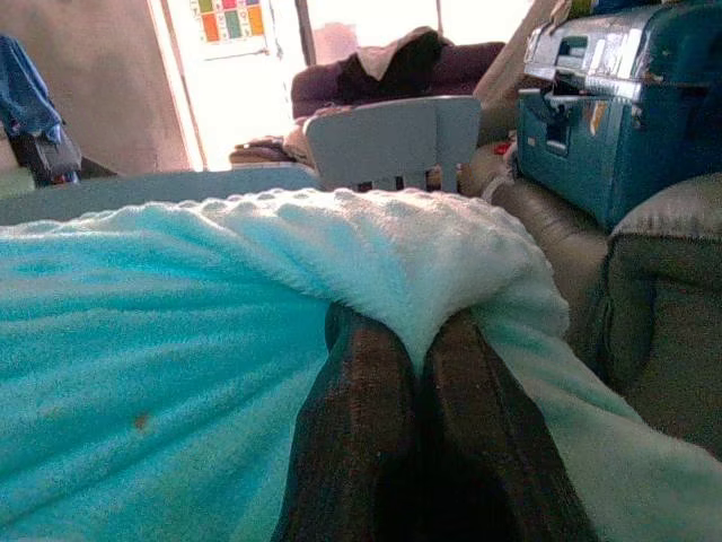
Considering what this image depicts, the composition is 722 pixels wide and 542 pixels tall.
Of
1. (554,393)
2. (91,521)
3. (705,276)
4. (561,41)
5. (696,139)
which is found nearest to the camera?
(91,521)

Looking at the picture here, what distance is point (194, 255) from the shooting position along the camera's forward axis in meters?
0.11

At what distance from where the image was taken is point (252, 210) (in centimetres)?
12.6

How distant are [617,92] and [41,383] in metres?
0.69

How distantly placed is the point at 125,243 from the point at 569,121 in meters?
0.80

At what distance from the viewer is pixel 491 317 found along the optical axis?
0.10 meters

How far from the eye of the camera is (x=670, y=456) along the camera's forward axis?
8.8 cm

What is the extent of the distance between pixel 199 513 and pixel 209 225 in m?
0.07

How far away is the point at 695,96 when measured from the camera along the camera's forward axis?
51.4 centimetres

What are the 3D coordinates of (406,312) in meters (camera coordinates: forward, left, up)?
(0.077, -0.007, -0.008)

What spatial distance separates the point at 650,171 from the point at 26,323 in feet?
2.08

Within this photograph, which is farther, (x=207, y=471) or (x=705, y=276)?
(x=705, y=276)

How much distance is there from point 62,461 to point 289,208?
0.07m

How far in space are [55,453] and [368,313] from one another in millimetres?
64

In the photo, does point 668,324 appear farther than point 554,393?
Yes

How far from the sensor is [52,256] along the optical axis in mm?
112

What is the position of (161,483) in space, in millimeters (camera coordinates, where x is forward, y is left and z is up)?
(84, 37, -40)

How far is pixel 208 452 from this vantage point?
0.09 metres

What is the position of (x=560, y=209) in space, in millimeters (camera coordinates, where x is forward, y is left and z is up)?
(805, -347, 100)

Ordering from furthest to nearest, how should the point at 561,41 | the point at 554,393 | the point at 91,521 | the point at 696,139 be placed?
the point at 561,41 > the point at 696,139 > the point at 554,393 > the point at 91,521

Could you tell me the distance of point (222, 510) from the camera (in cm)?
8.4

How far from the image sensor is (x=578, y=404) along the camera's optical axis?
0.10 m

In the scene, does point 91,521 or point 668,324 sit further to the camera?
point 668,324
